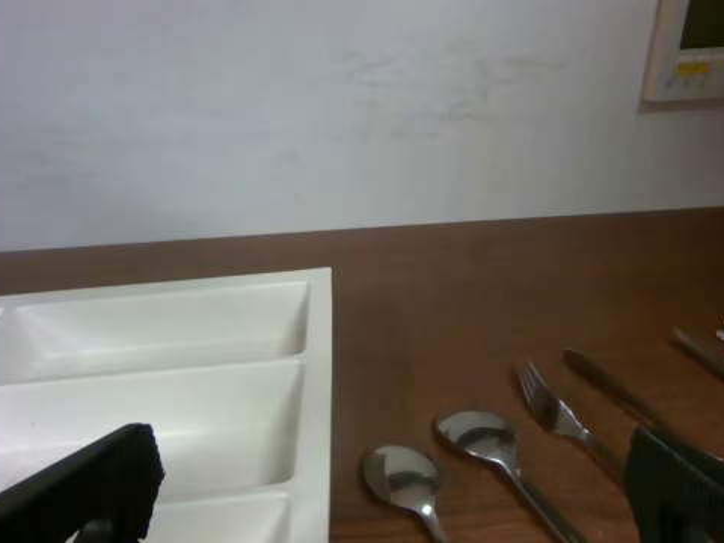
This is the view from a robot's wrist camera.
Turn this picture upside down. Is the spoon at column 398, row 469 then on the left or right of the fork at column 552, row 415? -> right
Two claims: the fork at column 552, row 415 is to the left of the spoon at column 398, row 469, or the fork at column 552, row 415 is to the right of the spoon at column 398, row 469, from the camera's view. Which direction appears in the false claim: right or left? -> left
